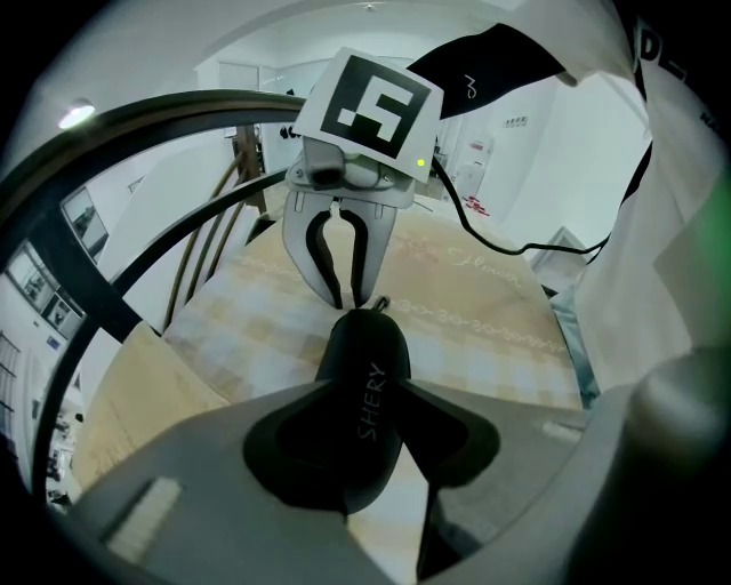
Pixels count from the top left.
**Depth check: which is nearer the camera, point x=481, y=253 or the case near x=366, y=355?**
the case near x=366, y=355

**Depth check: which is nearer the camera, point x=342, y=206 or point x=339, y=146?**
point x=339, y=146

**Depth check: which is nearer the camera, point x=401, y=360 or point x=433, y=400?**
point x=433, y=400

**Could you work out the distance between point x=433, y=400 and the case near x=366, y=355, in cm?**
about 5.0 cm

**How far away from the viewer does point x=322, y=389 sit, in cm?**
about 8.6 cm

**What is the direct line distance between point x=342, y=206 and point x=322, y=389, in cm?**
about 12.9 cm

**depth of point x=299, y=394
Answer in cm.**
about 7.7 cm

